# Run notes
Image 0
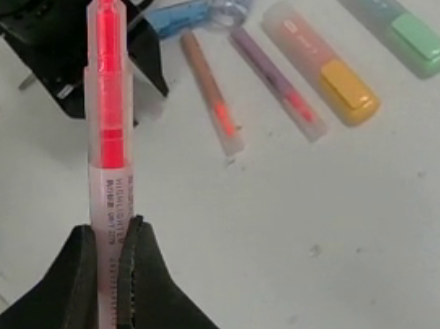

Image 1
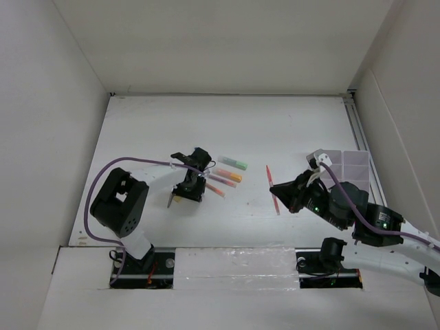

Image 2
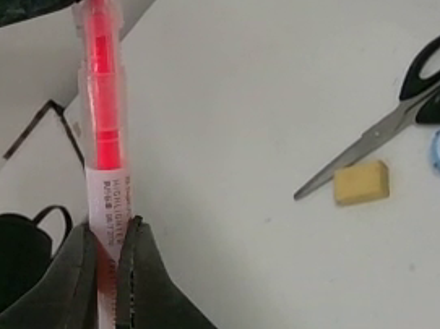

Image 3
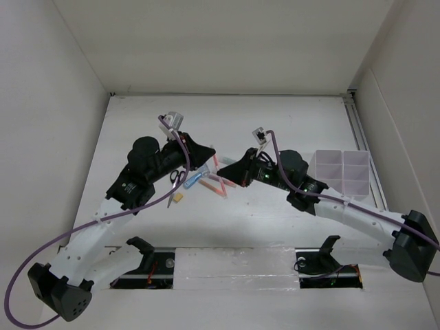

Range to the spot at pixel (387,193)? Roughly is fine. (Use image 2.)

About 41 cm.

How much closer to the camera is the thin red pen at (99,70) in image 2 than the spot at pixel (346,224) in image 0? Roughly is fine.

30 cm.

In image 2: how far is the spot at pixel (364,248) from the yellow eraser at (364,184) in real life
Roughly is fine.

About 4 cm.

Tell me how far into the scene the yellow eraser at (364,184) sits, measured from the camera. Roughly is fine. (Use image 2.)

About 41 cm.

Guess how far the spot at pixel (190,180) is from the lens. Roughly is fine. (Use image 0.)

About 47 cm.

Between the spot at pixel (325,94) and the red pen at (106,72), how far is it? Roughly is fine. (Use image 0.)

About 35 cm.

